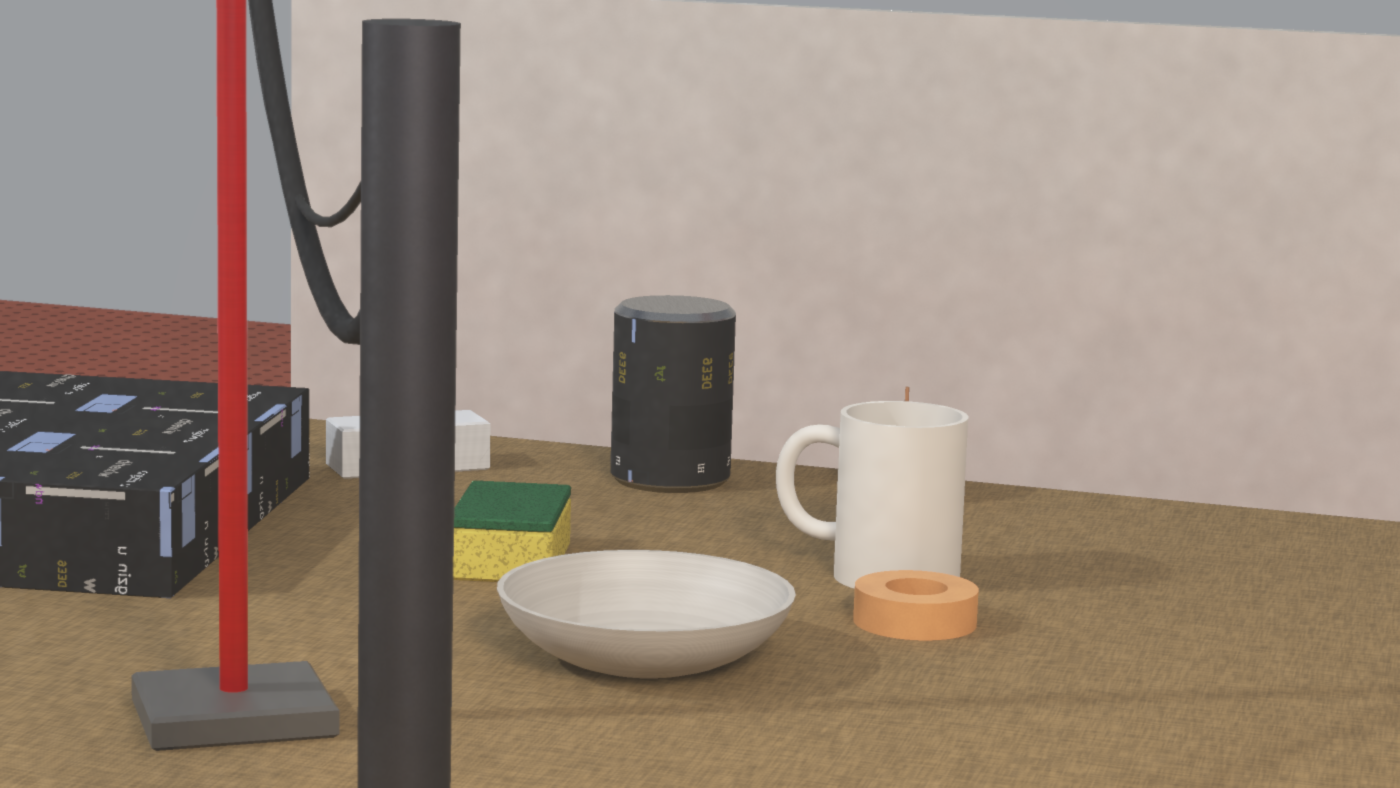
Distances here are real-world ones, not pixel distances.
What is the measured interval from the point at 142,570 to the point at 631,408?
360mm

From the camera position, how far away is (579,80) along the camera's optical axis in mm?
2089

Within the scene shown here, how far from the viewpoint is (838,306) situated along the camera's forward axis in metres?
2.065

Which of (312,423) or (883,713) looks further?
(312,423)

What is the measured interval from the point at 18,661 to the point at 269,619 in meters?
0.133

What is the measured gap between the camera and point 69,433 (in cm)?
150.1

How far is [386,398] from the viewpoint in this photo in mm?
826

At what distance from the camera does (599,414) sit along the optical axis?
213.5 cm

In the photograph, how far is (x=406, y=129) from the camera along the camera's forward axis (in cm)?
80.8

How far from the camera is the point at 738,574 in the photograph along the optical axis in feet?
4.459

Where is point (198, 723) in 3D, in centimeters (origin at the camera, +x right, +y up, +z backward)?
(-21.4, -14.1, -116.6)

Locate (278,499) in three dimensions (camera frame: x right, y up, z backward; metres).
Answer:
(-0.245, -0.061, -1.586)

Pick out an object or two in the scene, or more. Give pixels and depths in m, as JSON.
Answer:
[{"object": "can", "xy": [672, 393], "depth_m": 1.633}]

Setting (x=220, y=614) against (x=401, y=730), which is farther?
(x=220, y=614)

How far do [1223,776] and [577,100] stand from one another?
1.046m

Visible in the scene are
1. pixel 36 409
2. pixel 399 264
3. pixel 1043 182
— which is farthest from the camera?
pixel 1043 182

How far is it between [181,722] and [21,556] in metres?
0.272

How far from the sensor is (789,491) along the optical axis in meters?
1.484
